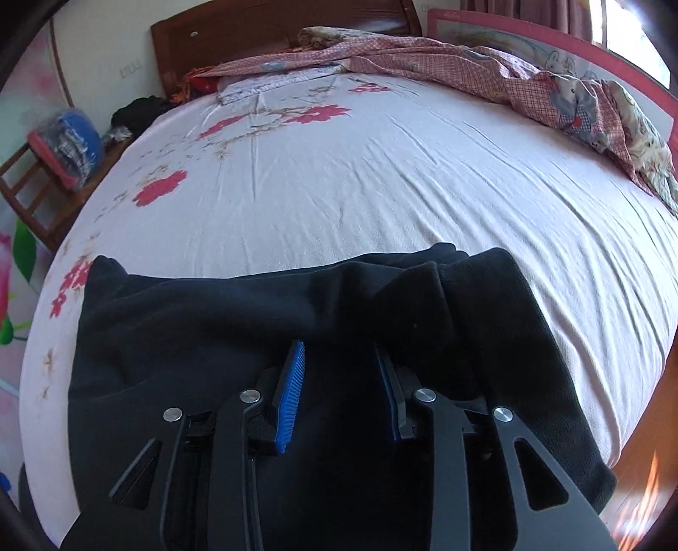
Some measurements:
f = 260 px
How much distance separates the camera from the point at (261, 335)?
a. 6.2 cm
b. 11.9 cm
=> b.
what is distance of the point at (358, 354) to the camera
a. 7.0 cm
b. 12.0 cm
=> b.
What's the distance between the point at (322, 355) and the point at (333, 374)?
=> 1.1 cm.
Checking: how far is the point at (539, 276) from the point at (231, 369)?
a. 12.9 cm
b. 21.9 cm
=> b.
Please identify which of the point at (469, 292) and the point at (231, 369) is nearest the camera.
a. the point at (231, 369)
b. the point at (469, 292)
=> b.
